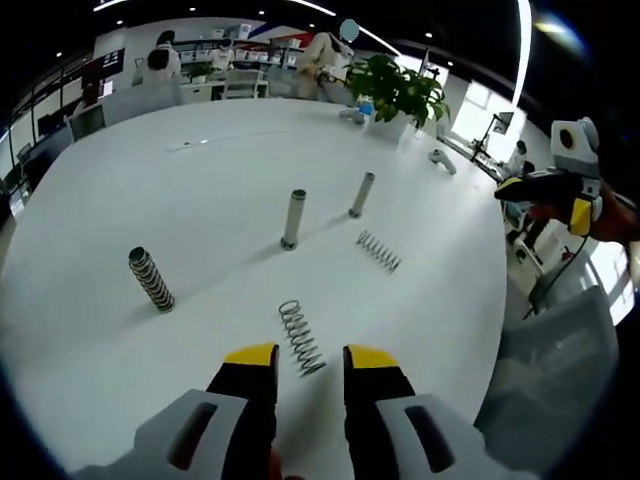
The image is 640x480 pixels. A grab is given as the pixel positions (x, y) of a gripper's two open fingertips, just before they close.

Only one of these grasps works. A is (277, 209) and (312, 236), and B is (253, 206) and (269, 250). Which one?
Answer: A

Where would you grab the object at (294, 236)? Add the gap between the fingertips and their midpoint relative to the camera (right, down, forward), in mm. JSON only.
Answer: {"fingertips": [[284, 203], [304, 245]], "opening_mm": 55, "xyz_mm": [-19, -23, 181]}

